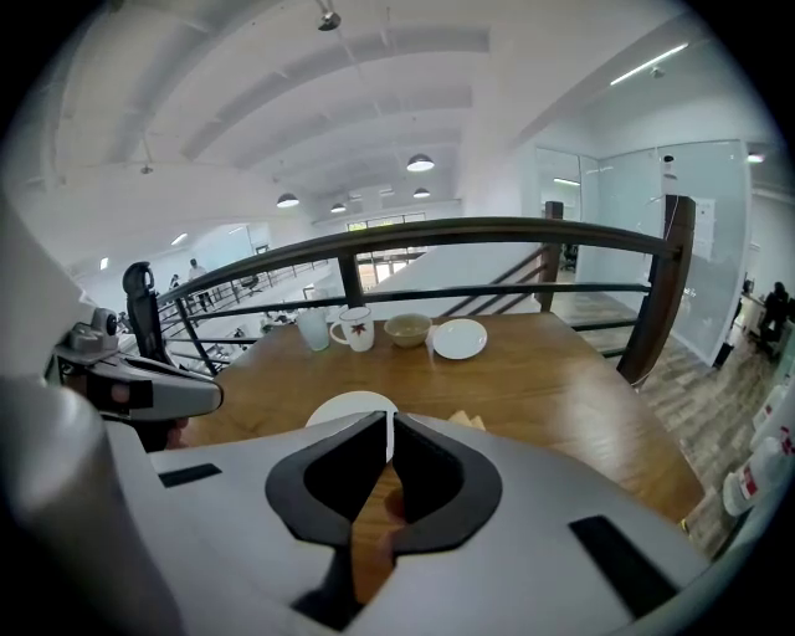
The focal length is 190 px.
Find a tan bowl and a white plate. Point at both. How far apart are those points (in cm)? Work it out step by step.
Tan bowl: at (406, 329), depth ≈ 49.3 cm
White plate: at (460, 338), depth ≈ 44.7 cm
Offset in the image plane ≈ 13.0 cm
Depth offset = 49.3 − 44.7 = 4.6 cm
Total distance = √(offset in the image plane² + depth offset²) = √(13.0² + 4.6²) = 13.8 cm
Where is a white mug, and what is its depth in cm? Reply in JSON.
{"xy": [354, 321], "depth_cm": 41.3}
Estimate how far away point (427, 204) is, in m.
4.575
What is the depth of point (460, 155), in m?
3.210
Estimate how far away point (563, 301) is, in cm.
207.1
